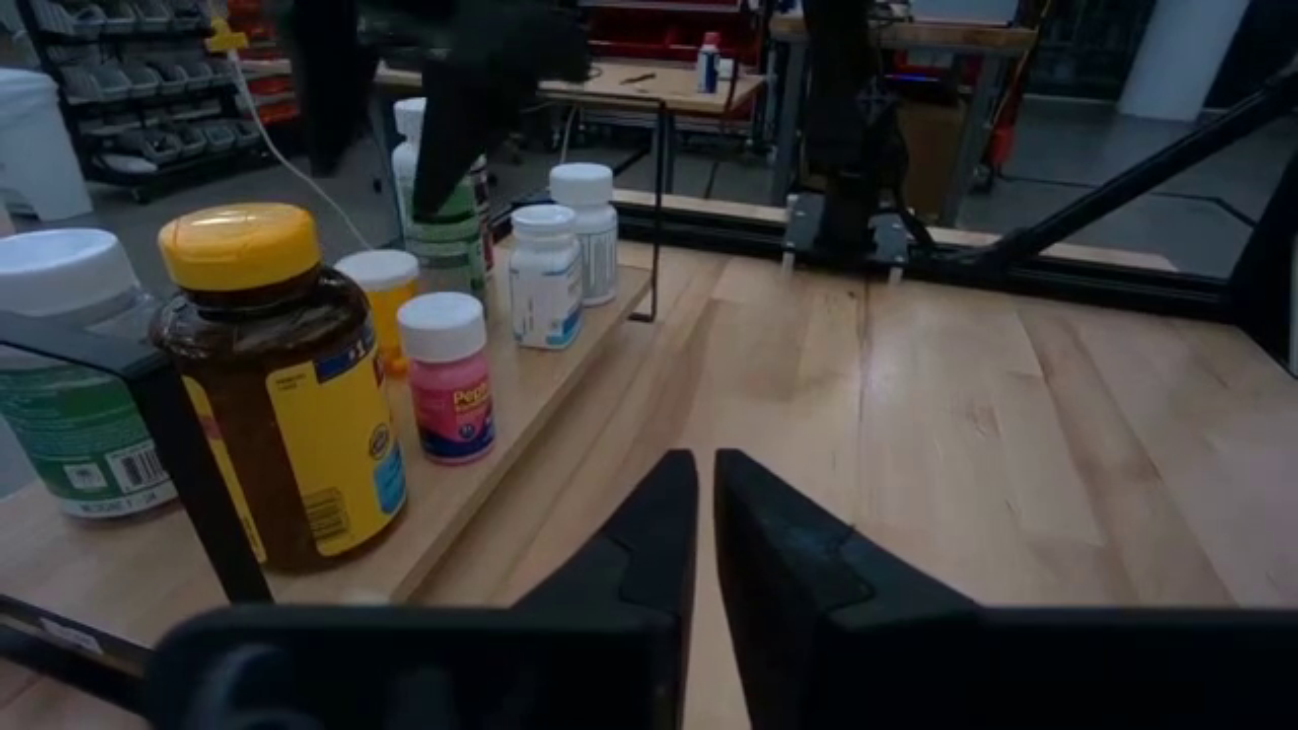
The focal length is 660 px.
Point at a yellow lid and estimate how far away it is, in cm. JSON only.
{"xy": [236, 246], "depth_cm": 20.9}
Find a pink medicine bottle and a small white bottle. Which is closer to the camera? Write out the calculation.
Pink medicine bottle: pixel (439, 317), depth ≈ 29.3 cm
Small white bottle: pixel (579, 181), depth ≈ 43.9 cm
Comparison: 29.3 < 43.9
Answer: pink medicine bottle
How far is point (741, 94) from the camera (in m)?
1.846
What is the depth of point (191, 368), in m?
0.214
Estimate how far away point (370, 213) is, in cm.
302.0
